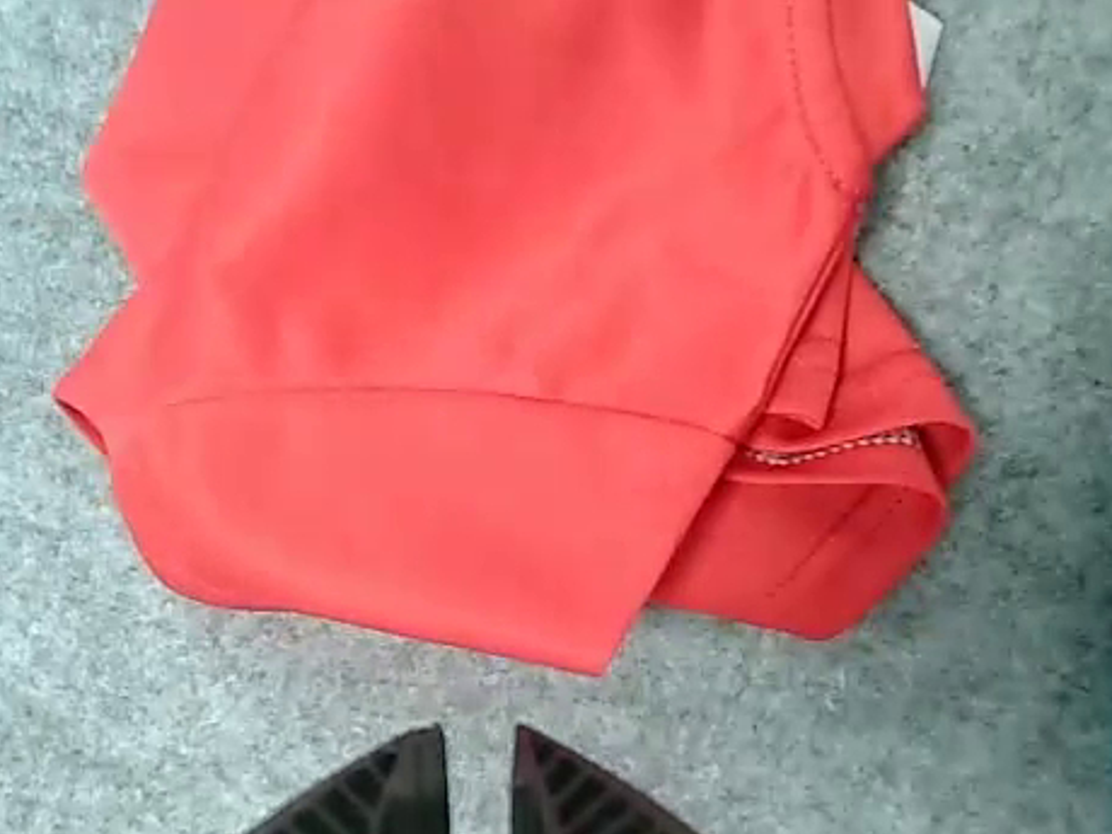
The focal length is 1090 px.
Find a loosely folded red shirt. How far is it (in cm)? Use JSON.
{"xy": [470, 305], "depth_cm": 22.7}
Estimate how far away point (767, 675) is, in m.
0.234
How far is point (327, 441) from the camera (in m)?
0.225
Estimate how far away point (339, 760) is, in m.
0.252
